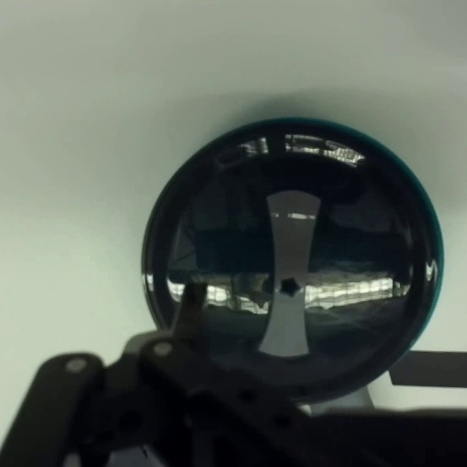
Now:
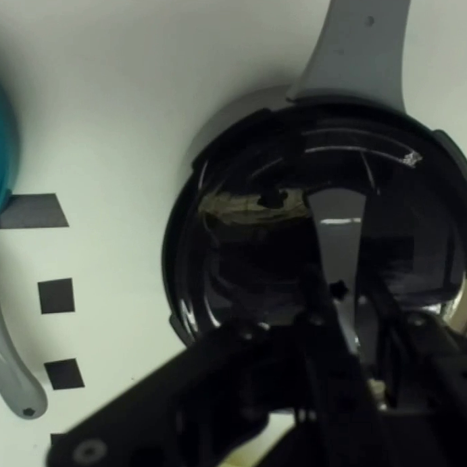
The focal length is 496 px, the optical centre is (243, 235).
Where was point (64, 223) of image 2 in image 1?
[466, 384]
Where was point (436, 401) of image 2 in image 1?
on the gripper
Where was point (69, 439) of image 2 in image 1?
on the gripper
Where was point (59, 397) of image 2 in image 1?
out of view
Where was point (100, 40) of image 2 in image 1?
out of view
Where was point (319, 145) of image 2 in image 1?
moved
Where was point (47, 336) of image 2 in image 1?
out of view
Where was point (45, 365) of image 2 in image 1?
out of view
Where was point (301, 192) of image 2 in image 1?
moved
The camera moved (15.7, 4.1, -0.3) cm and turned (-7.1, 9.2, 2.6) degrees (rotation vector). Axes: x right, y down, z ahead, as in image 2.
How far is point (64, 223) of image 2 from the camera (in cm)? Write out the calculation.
Match in image 1: (466, 384)
Lens distortion: small
With the camera's turn undone = (466, 384) rotated by (7.1, -9.2, -2.6) degrees = (376, 305)
Disparity in x = 376 - 64 = 312 px
Pixels from centre = 376 - 243 = 133 px
Depth = (focal length × move right - pixels from centre × move ahead) / disparity = (496 × 15.7 - 133 × (-0.3)) / 312 = (7787.2 - (-39.9)) / 312 = 7827.1 / 312 = 25.1 cm
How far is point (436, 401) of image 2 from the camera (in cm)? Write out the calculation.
Match in image 1: it moves with the camera, so can't triangulate
Depth ≈ 9.7 cm
